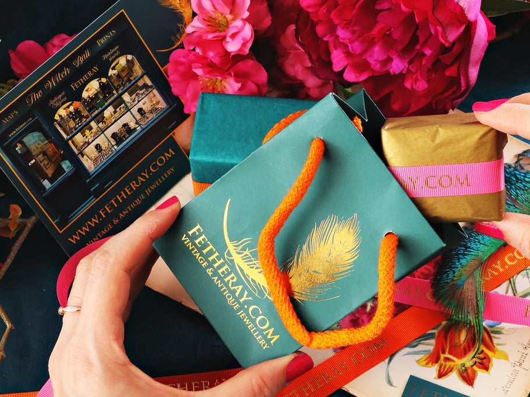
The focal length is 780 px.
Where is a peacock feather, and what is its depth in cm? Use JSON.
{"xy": [523, 195], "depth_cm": 43.0}
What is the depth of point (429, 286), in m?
0.42
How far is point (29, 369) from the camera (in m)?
0.42
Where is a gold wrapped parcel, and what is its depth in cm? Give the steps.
Location: (442, 151)
Edges: (404, 117), (501, 217)
Span in pixels = sqrt((501 - 404)^2 + (217 - 117)^2) = 139 px
True span ≈ 5.9 cm
Depth = focal length * true span / span in pixels = 780 * 5.9 / 139 = 33.1 cm
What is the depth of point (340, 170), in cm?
33.7
